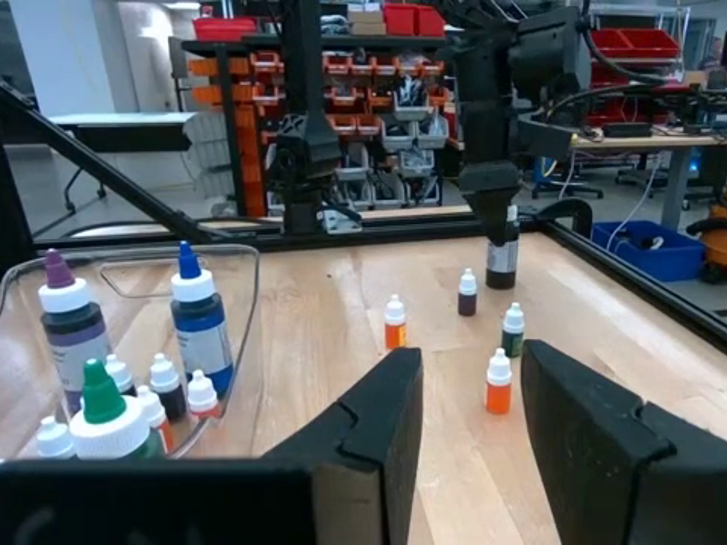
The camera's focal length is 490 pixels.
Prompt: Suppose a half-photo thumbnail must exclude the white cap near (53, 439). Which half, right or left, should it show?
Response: Right

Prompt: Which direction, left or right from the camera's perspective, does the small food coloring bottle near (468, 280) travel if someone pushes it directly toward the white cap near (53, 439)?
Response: Left

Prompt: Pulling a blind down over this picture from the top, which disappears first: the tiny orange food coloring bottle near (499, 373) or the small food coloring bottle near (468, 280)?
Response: The small food coloring bottle

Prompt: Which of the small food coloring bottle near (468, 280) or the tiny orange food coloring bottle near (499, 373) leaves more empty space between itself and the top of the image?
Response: The tiny orange food coloring bottle

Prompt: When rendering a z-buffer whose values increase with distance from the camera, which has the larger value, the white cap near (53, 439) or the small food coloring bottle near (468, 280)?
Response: The small food coloring bottle

